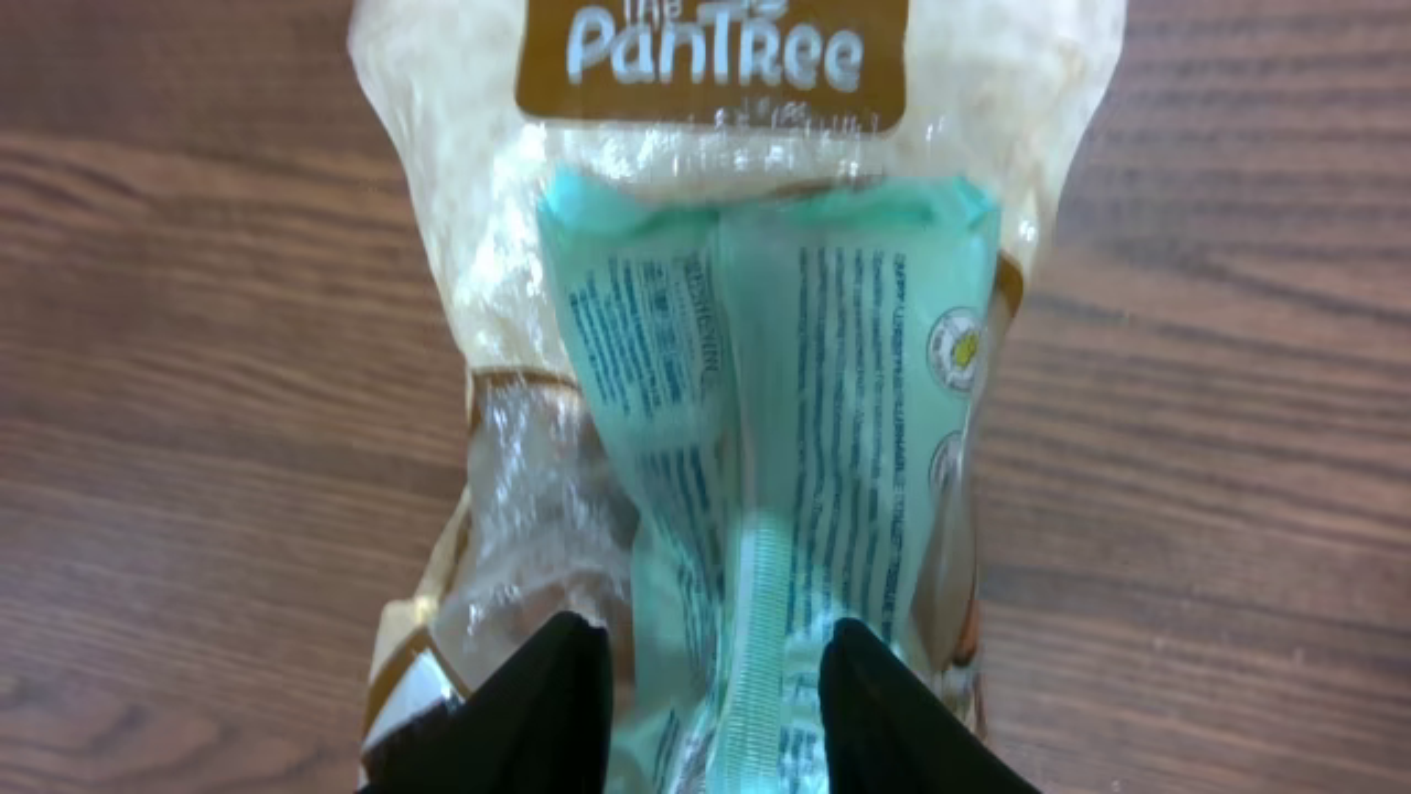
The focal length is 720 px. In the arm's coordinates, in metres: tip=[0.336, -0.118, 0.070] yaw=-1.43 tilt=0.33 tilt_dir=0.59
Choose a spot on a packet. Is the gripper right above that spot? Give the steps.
Packet: pixel (746, 177)
Going straight down, the gripper lands at: (752, 490)
Offset right in the image ~ 0.000 m
Offset up in the image ~ 0.069 m
Image right, in the arm's axes = (cos(yaw), sin(yaw)) = (cos(-1.43), sin(-1.43)) = (0.140, -0.990)
Image up, in the arm's axes = (-sin(yaw), cos(yaw)) = (0.990, 0.140)
Move = offset right * image right + offset up * image up = 0.000 * (0.140, -0.990) + 0.069 * (0.990, 0.140) = (0.068, 0.010) m
Goal = tip + move = (0.336, -0.118) + (0.068, 0.010) = (0.404, -0.108) m
Distance to move = sqrt(0.068**2 + 0.010**2) = 0.069 m
Lined up (within 0.02 m)? 0.069 >= 0.02, so no
